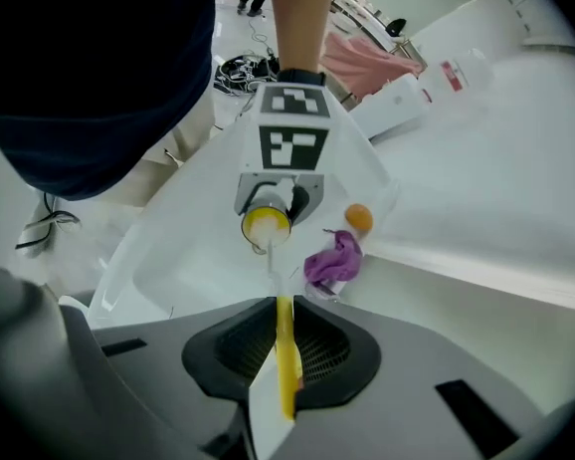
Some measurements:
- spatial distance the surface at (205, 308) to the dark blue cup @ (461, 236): Not found
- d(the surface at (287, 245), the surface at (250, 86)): 1.099 metres
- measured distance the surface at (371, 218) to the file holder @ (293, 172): Not visible
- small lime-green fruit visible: No
